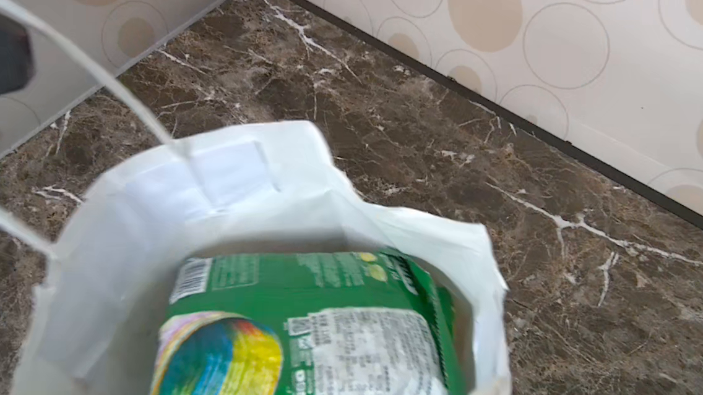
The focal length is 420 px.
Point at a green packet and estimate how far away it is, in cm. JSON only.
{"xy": [301, 342], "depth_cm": 18.4}
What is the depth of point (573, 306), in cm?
44.9
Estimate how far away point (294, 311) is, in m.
0.194
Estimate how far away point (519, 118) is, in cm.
60.3
